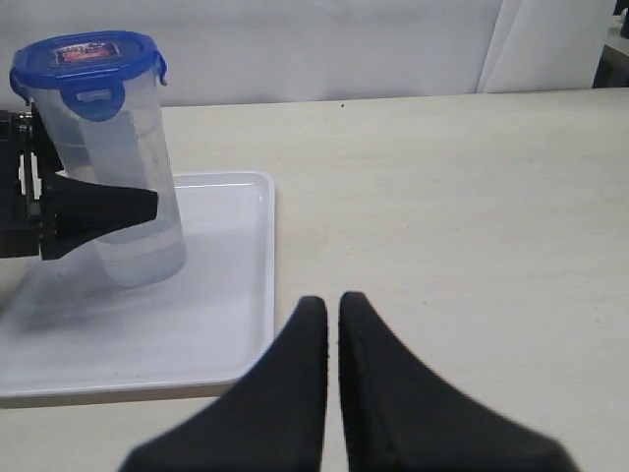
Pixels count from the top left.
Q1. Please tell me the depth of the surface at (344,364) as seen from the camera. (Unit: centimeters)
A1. Roughly 10 centimeters.

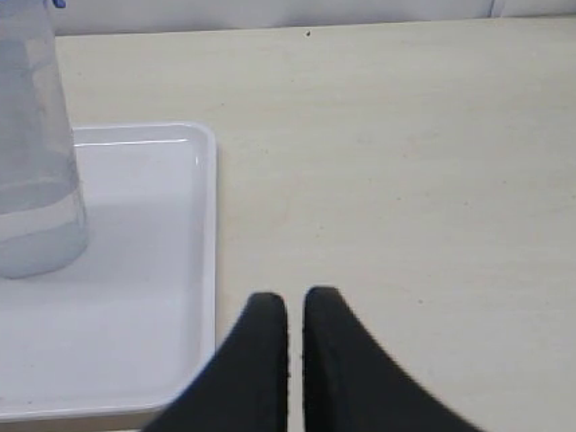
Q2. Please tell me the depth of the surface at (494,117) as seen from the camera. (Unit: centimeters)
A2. Roughly 54 centimeters.

